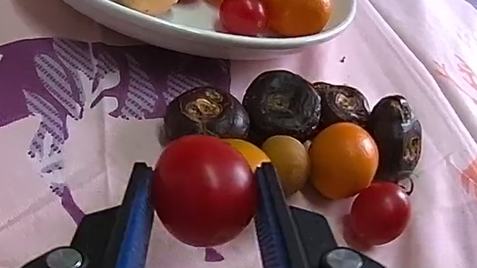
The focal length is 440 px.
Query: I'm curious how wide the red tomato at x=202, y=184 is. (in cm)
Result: About 2.7 centimeters
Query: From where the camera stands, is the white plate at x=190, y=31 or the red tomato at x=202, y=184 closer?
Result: The red tomato
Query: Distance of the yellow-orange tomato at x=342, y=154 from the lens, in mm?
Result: About 194 millimeters
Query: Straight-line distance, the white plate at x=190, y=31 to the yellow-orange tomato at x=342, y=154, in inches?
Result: About 3.7 inches
